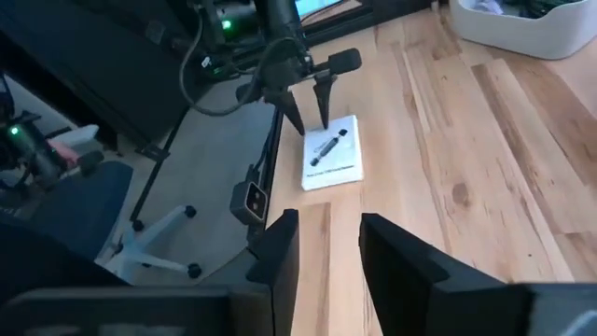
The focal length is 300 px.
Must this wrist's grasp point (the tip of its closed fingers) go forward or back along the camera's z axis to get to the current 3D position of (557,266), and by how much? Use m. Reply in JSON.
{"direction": "forward", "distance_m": 0.157}

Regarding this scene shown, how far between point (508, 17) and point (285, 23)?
306 millimetres

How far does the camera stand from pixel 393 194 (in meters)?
0.37

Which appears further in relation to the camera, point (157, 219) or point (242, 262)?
point (157, 219)

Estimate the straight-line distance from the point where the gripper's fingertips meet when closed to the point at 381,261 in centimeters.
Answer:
3.0

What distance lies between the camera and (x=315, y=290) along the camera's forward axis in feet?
1.10

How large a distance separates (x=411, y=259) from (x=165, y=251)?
5.965 ft

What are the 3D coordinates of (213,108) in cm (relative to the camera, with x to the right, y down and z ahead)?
(-74.6, -49.3, 245.7)

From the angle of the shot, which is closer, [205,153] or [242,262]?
[242,262]

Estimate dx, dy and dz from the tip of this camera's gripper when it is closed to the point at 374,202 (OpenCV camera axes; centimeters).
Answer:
(7.6, 2.2, 26.8)

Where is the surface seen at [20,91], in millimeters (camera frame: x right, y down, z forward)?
(-1792, -489, 1892)

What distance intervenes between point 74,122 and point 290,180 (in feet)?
8.08

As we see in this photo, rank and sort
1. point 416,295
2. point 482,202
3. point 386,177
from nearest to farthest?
point 416,295 → point 482,202 → point 386,177

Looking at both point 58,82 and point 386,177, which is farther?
point 58,82

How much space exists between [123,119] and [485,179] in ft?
7.70

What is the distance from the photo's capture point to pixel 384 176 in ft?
1.30

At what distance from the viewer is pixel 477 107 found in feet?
1.33

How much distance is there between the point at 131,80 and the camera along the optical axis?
209.8 cm

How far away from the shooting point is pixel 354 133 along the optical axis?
446mm

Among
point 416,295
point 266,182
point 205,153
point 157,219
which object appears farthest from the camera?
point 205,153

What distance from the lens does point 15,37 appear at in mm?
1574

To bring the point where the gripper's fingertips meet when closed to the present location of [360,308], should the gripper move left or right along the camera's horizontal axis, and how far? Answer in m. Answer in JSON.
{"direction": "right", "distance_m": 0.046}

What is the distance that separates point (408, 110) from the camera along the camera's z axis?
452mm

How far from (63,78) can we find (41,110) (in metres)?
0.41

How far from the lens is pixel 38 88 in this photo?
196.4cm

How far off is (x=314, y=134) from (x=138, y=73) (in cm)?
212.8

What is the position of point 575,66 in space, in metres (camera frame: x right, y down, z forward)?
(0.349, -0.133, 0.387)
